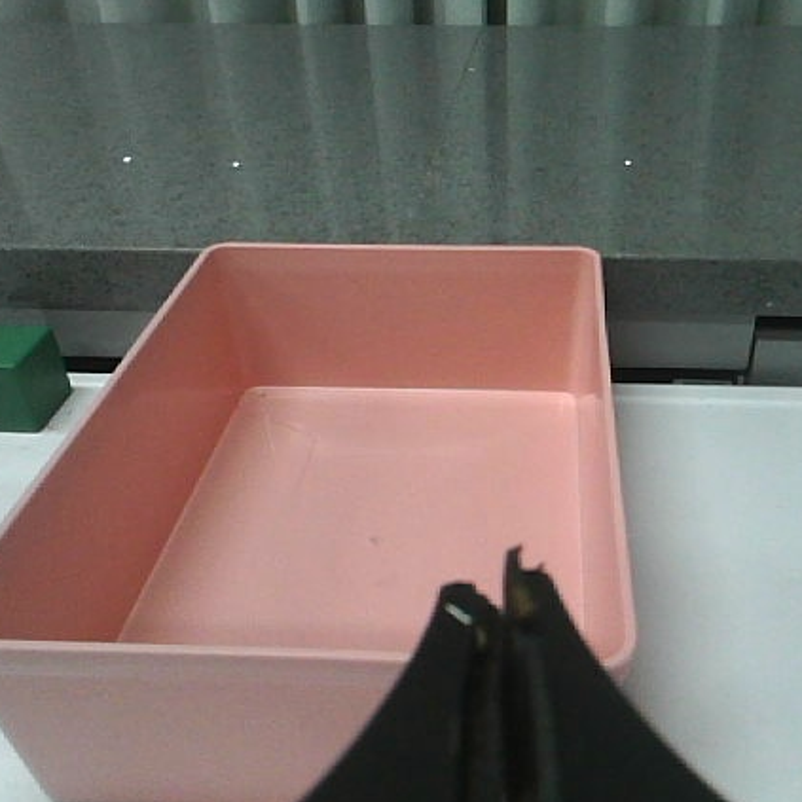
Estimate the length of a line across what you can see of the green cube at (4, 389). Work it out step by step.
True span ≈ 6.5 cm
Edges: (4, 327), (4, 429)
Span in pixels = 429 - 327 = 102 px
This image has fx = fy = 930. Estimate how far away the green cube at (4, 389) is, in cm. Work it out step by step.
Depth = focal length * true span / span in pixels = 930 * 6.5 / 102 = 59.3 cm
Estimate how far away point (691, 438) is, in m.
0.569
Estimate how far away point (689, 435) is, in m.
0.573
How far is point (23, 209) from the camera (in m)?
0.649
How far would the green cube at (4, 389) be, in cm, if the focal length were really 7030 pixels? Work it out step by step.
Depth = focal length * true span / span in pixels = 7030 * 6.5 / 102 = 448.0 cm
